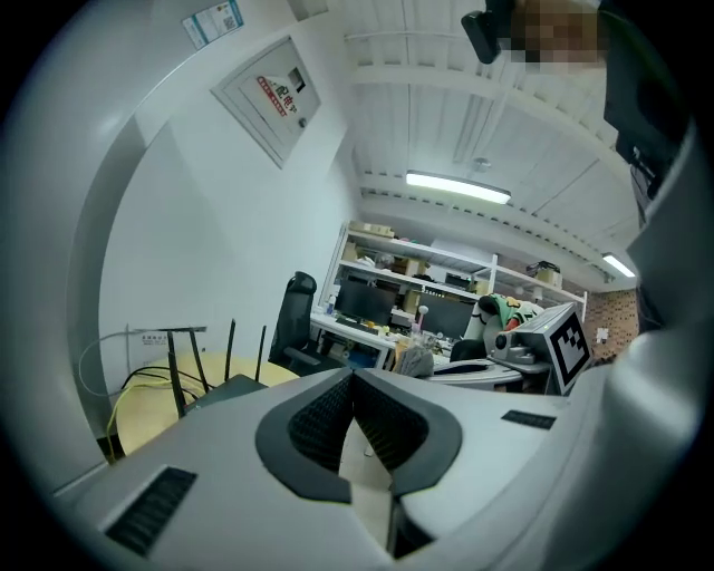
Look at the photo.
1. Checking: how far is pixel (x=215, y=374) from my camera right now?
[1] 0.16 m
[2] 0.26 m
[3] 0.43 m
3
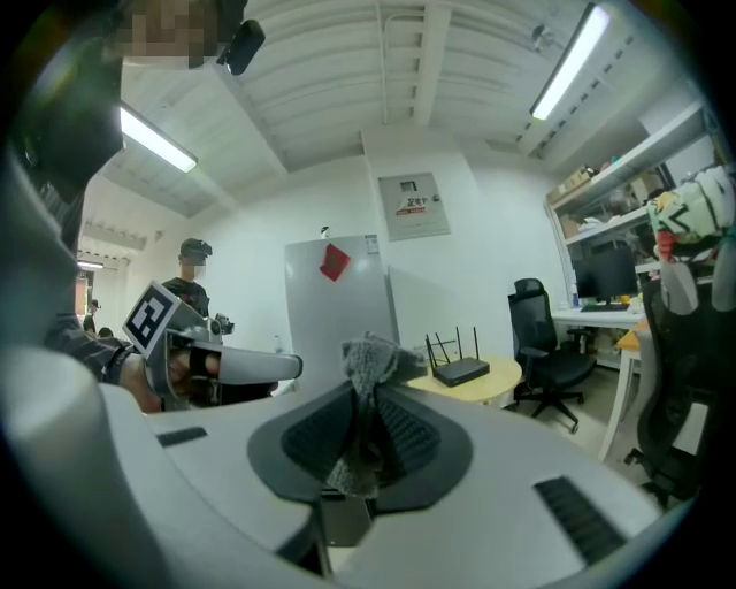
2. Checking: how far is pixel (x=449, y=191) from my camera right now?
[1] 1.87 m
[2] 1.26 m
2
